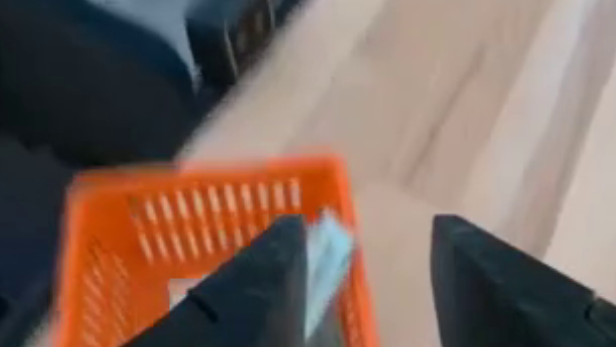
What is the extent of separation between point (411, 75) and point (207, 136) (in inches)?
4.64

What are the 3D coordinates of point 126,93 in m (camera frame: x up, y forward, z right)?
(0.074, 0.605, -0.169)

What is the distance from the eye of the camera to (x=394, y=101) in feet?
1.17

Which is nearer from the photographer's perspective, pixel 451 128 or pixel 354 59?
pixel 451 128

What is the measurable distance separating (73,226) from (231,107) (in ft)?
0.42

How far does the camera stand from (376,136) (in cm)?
34.2

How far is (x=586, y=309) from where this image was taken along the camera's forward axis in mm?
73

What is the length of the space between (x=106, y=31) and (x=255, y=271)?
2.049 ft

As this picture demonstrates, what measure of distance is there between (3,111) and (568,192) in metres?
0.51

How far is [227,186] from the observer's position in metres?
0.27

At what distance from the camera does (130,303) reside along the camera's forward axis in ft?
0.96

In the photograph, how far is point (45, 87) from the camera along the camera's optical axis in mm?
614

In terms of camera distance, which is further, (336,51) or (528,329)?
(336,51)

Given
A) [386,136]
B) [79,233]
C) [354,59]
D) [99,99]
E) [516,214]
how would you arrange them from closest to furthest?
1. [79,233]
2. [516,214]
3. [386,136]
4. [354,59]
5. [99,99]

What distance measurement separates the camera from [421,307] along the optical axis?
0.950ft

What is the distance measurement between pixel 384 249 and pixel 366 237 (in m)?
0.01

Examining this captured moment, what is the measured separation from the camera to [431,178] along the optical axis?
32.7 centimetres

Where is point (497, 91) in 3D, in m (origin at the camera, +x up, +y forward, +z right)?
(0.045, 0.356, 0.104)

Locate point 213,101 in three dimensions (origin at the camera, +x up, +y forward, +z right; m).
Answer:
(0.040, 0.359, -0.052)

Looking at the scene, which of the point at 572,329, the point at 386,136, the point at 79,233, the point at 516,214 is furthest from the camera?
the point at 386,136

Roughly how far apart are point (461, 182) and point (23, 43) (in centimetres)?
49.4

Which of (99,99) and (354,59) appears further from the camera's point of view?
(99,99)

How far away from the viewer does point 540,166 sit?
1.077 feet
